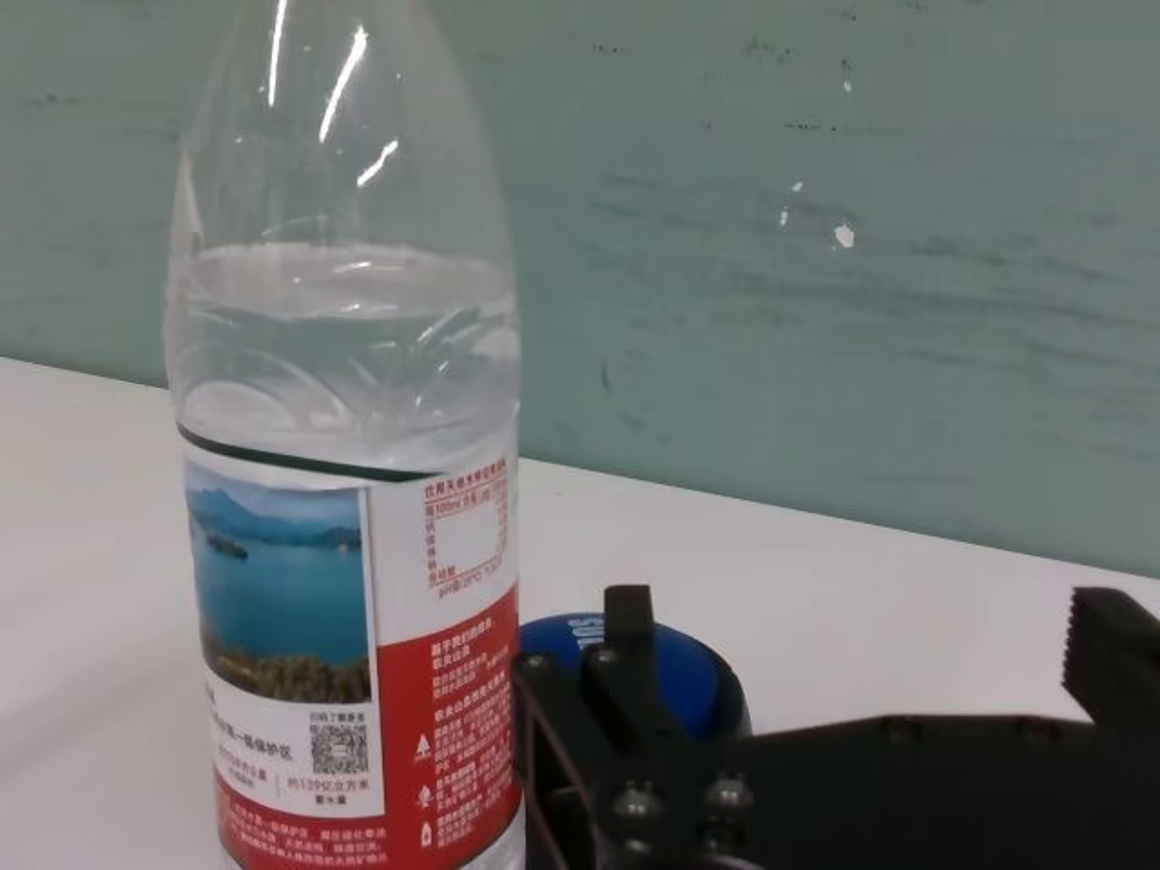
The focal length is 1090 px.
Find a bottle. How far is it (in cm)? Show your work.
Location: (345, 316)
Endpoints: (184, 436), (514, 434)
Size in the image = sqrt((514 - 184)**2 + (436 - 434)**2) = 330 px
Real size ~ 5.7 cm
Distance from the camera = focal length * real size / size in the image = 1090 * 5.7 / 330 = 18.8 cm
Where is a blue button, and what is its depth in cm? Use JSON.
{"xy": [686, 671], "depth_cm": 29.3}
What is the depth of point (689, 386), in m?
0.503
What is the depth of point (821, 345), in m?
0.471
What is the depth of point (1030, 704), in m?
0.356
